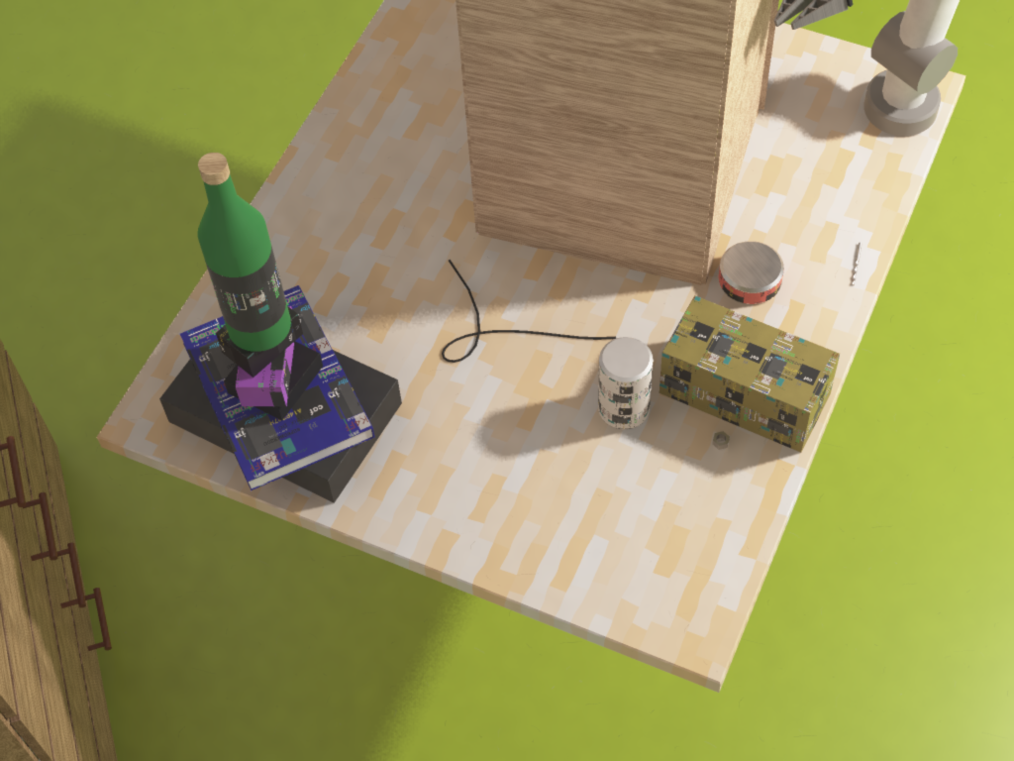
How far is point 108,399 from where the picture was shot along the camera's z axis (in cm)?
295.1

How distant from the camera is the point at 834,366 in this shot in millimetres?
2076

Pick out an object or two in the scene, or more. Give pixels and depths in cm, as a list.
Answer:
- box (748,373): 207.0 cm

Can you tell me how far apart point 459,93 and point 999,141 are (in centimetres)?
123.9

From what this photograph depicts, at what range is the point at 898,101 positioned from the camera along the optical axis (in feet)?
7.732

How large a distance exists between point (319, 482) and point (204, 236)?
387mm

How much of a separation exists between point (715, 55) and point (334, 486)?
695 millimetres

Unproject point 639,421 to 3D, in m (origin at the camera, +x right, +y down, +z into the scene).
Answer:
(0.168, 0.052, 2.137)

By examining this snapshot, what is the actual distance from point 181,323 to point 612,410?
0.601 metres

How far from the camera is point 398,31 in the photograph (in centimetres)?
253.1

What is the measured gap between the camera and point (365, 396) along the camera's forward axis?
2118 mm

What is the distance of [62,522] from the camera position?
2.713 m

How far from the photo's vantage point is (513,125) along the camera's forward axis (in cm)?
210.0

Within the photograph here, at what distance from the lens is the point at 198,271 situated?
3093mm

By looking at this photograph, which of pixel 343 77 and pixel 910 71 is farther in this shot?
pixel 343 77

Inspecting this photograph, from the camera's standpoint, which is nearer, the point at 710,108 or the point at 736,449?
the point at 710,108

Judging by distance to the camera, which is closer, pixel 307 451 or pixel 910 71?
pixel 307 451

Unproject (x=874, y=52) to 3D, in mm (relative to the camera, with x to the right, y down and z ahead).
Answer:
(507, -452, 2314)
